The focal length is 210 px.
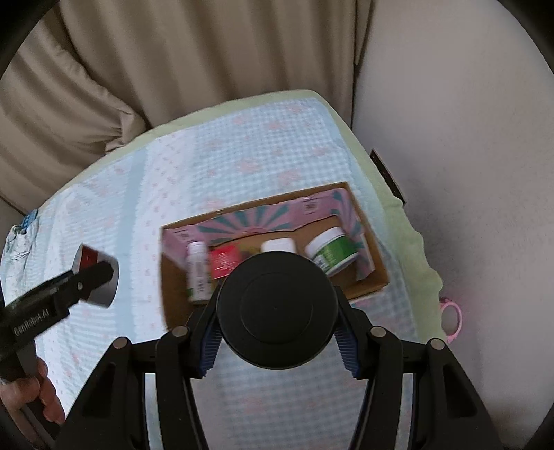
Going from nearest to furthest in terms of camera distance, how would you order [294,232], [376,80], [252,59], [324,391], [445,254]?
1. [324,391]
2. [294,232]
3. [445,254]
4. [376,80]
5. [252,59]

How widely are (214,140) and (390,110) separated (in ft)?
1.745

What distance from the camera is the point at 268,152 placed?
47.7cm

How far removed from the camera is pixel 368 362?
62mm

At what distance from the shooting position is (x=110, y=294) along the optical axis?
0.417 ft

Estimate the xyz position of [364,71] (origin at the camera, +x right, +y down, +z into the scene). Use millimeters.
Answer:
(303, -576, 528)

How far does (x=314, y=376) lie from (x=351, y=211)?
0.268 metres

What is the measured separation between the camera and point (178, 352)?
2.46 inches

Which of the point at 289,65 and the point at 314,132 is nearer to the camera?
the point at 314,132

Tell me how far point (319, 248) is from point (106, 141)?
38.41 inches

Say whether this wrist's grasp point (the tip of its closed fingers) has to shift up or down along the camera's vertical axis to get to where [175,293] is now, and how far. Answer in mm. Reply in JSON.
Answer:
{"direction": "down", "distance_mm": 54}

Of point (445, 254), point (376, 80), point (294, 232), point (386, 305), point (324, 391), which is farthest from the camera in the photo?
point (376, 80)

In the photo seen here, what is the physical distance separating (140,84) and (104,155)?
41.4 cm

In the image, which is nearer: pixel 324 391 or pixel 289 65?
pixel 324 391

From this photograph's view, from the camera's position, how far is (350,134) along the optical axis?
20.25 inches

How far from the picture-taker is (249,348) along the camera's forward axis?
7.7cm

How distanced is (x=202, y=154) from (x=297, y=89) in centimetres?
49.4

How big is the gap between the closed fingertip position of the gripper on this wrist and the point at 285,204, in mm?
211

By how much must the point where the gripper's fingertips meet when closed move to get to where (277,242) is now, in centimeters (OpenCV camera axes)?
(0.0, -2.7, 23.9)

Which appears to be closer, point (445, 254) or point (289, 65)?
point (445, 254)

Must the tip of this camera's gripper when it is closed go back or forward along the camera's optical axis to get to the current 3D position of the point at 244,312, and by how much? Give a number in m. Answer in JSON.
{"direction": "back", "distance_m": 0.046}

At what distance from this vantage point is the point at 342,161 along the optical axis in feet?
1.434

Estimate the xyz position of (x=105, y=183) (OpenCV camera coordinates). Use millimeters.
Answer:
(-589, -181, 536)

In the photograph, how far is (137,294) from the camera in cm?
37.7

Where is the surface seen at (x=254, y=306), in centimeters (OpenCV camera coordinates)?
(-0.9, 2.8, 8.4)

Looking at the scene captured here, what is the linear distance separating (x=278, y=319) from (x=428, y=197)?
0.577 m

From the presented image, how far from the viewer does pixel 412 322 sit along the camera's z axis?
0.948ft
